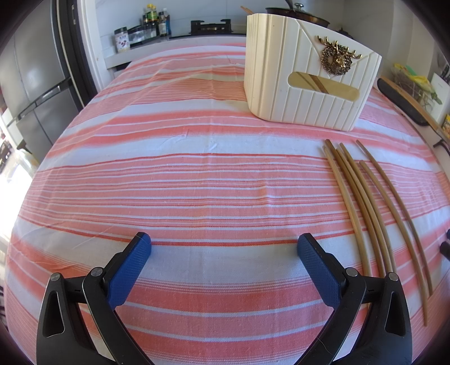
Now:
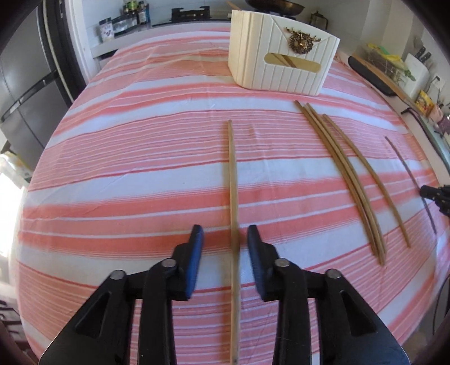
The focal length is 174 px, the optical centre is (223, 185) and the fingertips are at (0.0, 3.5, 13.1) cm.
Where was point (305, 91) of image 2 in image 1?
[338, 125]
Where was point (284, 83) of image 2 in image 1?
[313, 114]
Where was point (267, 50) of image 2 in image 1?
[292, 68]
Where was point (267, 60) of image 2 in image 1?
[292, 82]
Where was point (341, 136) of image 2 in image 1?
[379, 192]
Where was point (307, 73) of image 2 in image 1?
[342, 101]
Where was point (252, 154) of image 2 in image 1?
[256, 234]
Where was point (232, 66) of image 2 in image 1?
[247, 88]
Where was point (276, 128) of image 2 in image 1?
[299, 187]
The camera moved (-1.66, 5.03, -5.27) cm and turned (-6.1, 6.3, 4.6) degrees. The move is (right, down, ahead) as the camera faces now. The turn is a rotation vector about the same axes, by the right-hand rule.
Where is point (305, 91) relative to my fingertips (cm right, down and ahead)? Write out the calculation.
Match in image 1: (338, 125)
Lens distortion: too large to triangulate
Depth ≈ 23.7 cm
Right of the camera ≈ 13.9 cm
Down from the camera ≈ -16.0 cm
Offset = (right, down, depth) - fingertips = (13.9, -16.0, 23.7) - (0.0, 3.5, 13.1) = (13.9, -19.5, 10.6) cm
Between the fingers? no
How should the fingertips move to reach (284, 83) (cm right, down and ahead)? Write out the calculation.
Match in image 1: (313, 114)
Lens distortion: too large to triangulate
Depth ≈ 22.7 cm
Right of the camera ≈ 9.6 cm
Down from the camera ≈ -16.1 cm
Offset = (right, down, depth) - fingertips = (9.6, -16.1, 22.7) - (0.0, 3.5, 13.1) = (9.6, -19.6, 9.6) cm
Between the fingers? no
